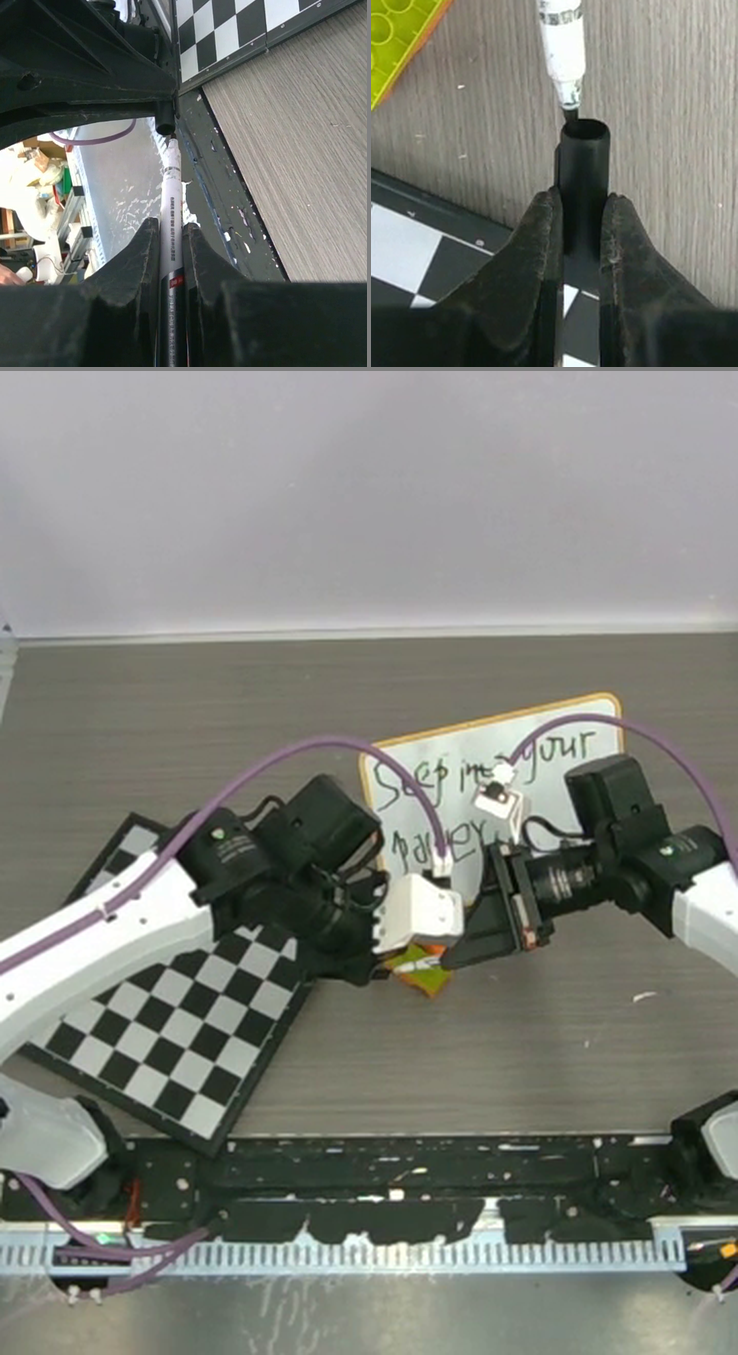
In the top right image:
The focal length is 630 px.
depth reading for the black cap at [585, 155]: 132 mm
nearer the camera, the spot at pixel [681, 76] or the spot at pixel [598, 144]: the spot at pixel [598, 144]
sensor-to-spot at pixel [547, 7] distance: 113 mm
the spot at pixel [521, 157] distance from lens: 311 mm
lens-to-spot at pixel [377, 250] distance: 308 mm
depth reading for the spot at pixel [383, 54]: 266 mm
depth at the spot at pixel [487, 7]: 287 mm
